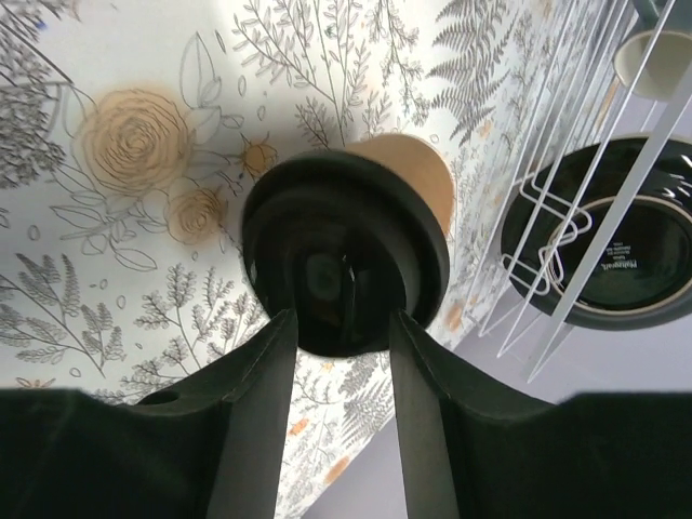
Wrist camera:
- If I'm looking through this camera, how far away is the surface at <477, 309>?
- The z-distance from the camera to the surface at <477, 309> is 23.7 inches.
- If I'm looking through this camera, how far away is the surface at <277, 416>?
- The z-distance from the camera to the surface at <277, 416> is 4.2 inches.
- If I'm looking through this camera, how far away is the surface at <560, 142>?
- The z-distance from the camera to the surface at <560, 142> is 19.4 inches.
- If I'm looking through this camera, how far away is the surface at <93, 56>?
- The z-distance from the camera to the surface at <93, 56> is 5.2 inches.
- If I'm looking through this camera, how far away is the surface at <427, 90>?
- The z-distance from the camera to the surface at <427, 90> is 10.4 inches.
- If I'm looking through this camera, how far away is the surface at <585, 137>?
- The z-distance from the camera to the surface at <585, 137> is 21.9 inches.
